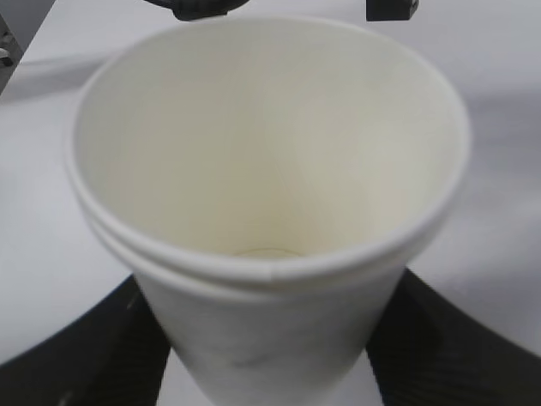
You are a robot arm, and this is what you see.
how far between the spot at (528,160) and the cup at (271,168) 20.8 cm
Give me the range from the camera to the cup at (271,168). 12.9 cm
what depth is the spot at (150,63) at 9.8 cm
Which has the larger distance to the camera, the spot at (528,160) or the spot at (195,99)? the spot at (528,160)
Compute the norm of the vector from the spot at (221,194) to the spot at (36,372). 7.6 cm
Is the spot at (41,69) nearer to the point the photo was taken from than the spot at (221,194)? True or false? false
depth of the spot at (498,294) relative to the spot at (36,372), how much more 13.9 cm
